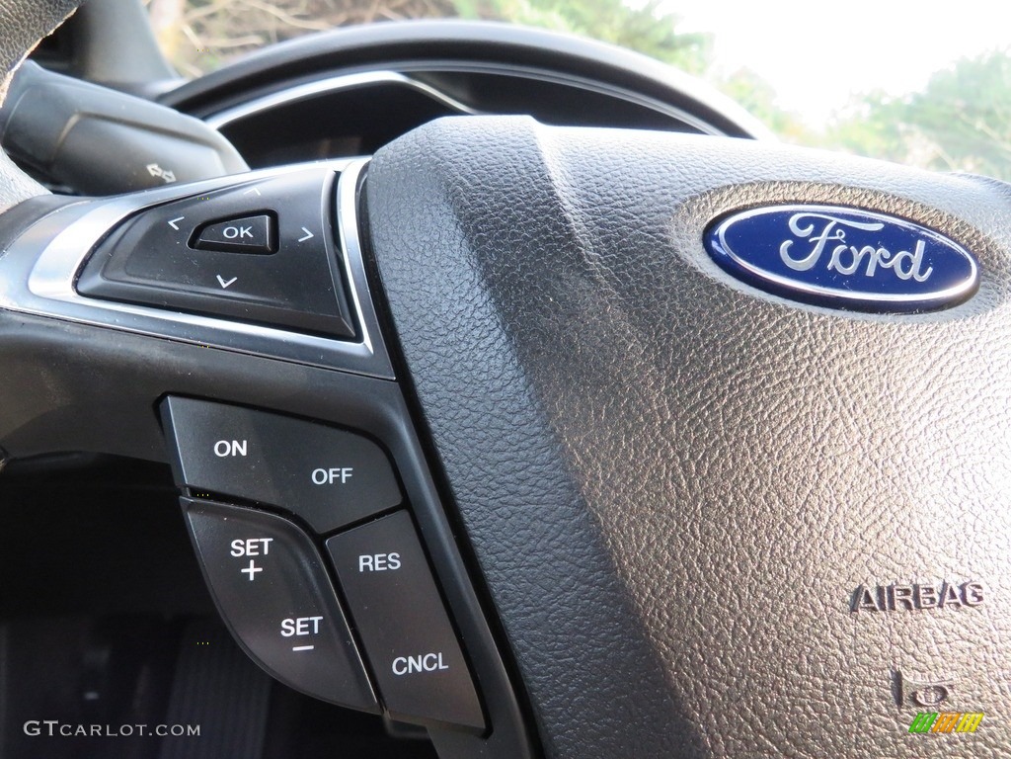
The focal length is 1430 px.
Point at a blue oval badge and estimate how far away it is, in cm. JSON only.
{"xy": [844, 258], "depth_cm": 28.8}
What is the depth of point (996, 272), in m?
0.298
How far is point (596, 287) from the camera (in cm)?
28.0
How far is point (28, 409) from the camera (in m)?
0.281
